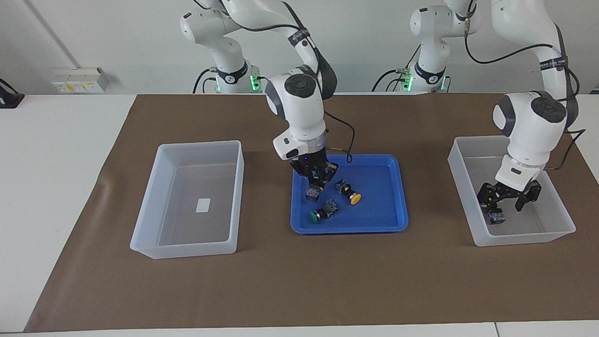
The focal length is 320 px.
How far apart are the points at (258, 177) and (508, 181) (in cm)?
69.6
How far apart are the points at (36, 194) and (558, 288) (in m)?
1.50
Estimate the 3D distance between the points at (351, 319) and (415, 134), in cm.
63.6
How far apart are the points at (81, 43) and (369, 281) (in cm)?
191.6
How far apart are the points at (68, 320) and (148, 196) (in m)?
0.33
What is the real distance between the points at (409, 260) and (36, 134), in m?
1.29
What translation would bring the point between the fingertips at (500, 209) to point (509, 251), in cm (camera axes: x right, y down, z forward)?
2.4, 11.7, -0.2
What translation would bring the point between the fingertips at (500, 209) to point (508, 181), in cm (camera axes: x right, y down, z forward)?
-7.0, -9.1, -17.2
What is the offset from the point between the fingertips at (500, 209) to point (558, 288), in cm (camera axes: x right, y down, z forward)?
12.2, 19.6, -5.4
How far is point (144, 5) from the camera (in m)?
1.56
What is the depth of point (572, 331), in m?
0.79
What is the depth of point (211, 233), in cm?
90.6
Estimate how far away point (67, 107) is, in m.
1.17
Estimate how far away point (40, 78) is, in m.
1.87
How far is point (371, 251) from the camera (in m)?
0.89
